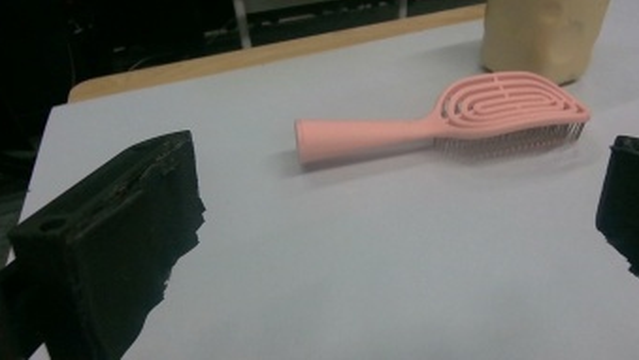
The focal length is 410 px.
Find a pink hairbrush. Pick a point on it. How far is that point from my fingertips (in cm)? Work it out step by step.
Where the fingertips would meet: pixel (394, 161), depth ~ 11.4 cm
Pink hairbrush: pixel (502, 112), depth ~ 29.8 cm
Ahead = object depth - fingertip depth = 29.8 - 11.4 = 18.4 cm
Right of the fingertips ~ 9.4 cm
Down from the fingertips ~ -2.4 cm
Total distance = sqrt(ahead**2 + right**2 + down**2) = sqrt(18.4**2 + 9.4**2 + (-2.4)**2) = 20.8 cm
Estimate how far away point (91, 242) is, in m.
0.058
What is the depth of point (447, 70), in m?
0.423
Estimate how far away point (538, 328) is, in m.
0.197
